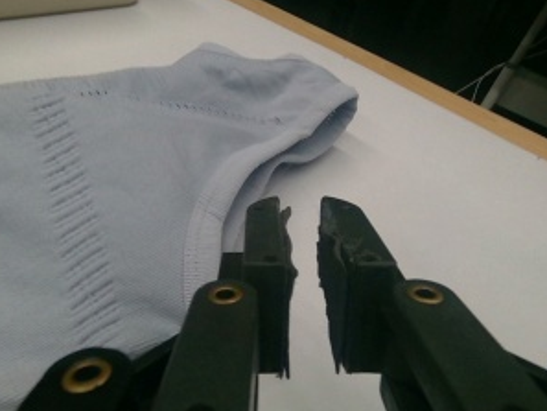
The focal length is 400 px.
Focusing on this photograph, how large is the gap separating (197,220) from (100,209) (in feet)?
0.118

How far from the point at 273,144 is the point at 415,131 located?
16.2 cm

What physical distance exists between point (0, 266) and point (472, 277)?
21.6cm

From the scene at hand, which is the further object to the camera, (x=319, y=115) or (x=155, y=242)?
(x=319, y=115)

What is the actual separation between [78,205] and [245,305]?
0.342 feet

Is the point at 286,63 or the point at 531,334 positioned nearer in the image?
the point at 531,334

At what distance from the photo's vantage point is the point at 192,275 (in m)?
0.138

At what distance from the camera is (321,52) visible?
0.406 m

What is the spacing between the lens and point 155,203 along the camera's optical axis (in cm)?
15.3

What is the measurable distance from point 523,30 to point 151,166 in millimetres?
1642

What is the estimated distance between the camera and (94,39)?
1.080ft

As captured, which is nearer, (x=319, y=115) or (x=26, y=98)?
(x=26, y=98)

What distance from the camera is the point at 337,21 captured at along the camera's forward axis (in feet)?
4.811

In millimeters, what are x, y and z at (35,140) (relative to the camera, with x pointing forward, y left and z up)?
(155, 94, 25)

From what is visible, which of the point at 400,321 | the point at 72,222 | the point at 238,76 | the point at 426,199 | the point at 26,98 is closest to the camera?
the point at 400,321

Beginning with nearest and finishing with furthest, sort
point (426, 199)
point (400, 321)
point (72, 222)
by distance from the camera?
point (400, 321)
point (72, 222)
point (426, 199)

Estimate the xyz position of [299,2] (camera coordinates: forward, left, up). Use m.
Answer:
(1.467, -0.094, 0.746)

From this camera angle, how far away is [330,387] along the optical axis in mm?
156

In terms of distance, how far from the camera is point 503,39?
1.470 meters

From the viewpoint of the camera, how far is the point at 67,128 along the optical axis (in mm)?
161

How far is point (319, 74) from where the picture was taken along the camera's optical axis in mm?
257

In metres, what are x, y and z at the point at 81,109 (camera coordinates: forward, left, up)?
(0.167, 0.081, 0.041)
